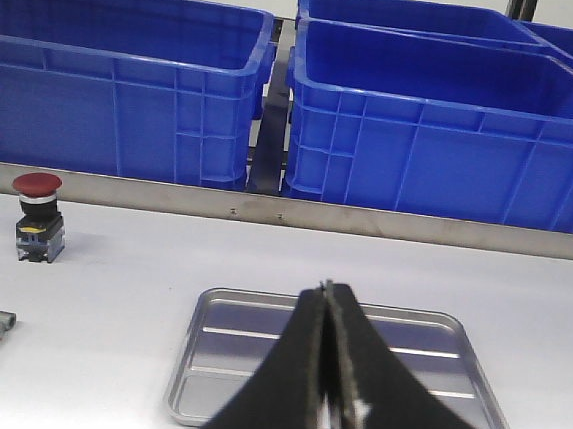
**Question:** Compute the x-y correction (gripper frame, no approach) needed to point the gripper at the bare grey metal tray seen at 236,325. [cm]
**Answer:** Left 7.2 cm, down 18.1 cm

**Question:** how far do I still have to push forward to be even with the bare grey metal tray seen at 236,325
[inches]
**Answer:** 9.8 in

